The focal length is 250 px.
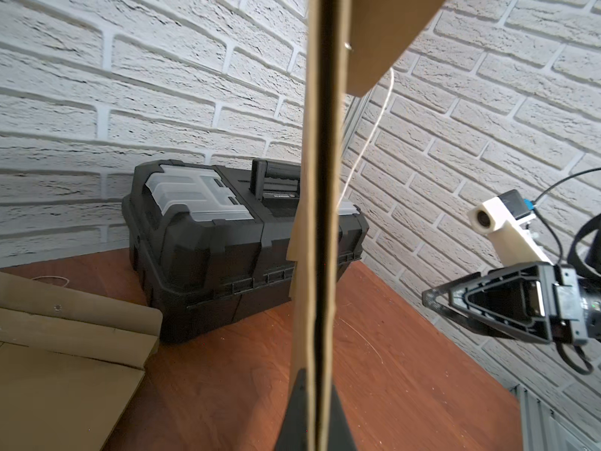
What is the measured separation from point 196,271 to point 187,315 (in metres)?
0.067

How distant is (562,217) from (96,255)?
89.1 centimetres

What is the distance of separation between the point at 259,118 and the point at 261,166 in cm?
21.3

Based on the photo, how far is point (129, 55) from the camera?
368 mm

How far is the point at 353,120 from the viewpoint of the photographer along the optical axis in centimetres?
76.7

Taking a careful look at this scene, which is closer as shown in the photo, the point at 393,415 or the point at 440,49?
the point at 393,415

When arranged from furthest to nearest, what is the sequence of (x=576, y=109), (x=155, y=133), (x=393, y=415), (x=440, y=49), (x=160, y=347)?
(x=440, y=49)
(x=576, y=109)
(x=155, y=133)
(x=393, y=415)
(x=160, y=347)

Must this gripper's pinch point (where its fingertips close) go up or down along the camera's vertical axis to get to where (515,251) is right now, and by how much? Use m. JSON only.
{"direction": "up", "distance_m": 0.026}

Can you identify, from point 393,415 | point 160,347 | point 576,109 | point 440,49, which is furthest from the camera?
point 440,49

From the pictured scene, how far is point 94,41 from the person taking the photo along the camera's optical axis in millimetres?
340

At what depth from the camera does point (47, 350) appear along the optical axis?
281mm

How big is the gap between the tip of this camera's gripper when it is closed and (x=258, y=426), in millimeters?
293

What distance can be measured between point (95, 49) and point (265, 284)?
1.183ft

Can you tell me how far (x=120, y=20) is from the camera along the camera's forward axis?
34.4cm

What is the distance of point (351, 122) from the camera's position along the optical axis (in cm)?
76.9

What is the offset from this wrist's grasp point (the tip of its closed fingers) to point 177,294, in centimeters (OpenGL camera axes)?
(-14.4, -2.1, -20.1)

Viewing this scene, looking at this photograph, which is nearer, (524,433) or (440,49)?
(524,433)

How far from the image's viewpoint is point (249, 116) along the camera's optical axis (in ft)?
1.789

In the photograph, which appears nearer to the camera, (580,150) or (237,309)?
(237,309)

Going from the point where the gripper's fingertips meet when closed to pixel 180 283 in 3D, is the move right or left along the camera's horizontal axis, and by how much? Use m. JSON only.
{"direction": "left", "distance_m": 0.142}

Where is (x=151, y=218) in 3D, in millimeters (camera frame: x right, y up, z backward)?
(-187, 8, -334)

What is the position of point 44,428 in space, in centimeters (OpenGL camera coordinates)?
(-22.6, -16.8, -23.3)

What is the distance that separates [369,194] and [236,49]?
1.635 ft

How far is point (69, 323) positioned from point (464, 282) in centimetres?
44.1

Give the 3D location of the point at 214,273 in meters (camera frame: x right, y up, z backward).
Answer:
(-0.102, -0.054, -0.308)

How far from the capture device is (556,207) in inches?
19.92

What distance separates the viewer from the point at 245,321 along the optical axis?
42.9 centimetres
